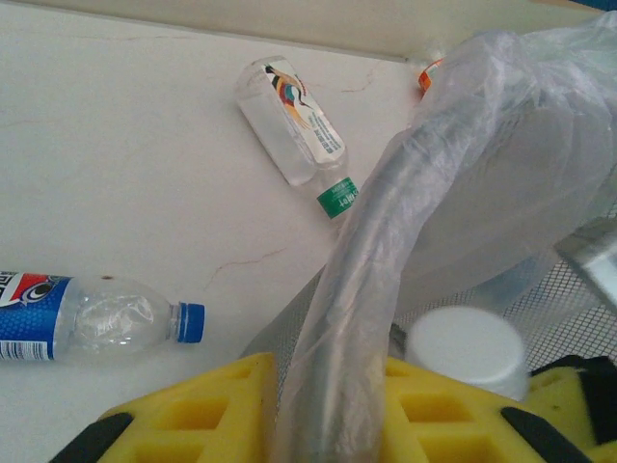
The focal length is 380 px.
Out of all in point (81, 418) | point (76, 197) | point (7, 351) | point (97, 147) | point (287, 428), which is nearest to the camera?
point (287, 428)

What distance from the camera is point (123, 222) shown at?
0.334 metres

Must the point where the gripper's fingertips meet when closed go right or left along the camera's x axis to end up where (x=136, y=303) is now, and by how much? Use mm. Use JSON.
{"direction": "left", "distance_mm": 125}

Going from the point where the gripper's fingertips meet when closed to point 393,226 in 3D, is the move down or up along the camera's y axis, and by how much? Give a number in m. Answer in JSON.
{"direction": "up", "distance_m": 0.036}

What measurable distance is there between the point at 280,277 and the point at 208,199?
10.3 centimetres

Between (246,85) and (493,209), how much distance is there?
288 mm

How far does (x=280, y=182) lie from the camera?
40.9 centimetres

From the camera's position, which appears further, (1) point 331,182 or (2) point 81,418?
(1) point 331,182

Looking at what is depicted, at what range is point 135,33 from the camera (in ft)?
1.355

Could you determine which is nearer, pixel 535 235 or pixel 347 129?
pixel 535 235

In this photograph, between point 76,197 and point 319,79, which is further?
point 319,79

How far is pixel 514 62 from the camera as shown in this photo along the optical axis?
12.1 centimetres

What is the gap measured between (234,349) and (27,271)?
17.5 centimetres

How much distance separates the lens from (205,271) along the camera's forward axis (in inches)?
13.54

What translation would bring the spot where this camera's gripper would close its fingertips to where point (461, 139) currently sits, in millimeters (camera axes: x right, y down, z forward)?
(39, -59, 6)

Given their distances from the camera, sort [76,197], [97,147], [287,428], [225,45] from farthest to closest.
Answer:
[225,45]
[97,147]
[76,197]
[287,428]

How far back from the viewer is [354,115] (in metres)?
0.489

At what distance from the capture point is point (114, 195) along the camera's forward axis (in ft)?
1.114

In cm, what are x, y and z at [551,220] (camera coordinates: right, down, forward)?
(11.9, -0.5, 18.5)

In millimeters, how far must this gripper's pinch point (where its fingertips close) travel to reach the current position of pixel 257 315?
261

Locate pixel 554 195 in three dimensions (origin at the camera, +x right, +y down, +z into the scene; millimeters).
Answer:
(111, -16, 170)

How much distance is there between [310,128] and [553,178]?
0.251 m

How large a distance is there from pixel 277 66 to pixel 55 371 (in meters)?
0.327

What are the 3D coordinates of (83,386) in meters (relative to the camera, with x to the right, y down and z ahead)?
(-0.168, 0.115, 0.279)

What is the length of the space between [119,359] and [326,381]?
0.282 meters

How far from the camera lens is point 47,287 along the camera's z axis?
24.9 centimetres

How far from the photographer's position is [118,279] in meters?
0.279
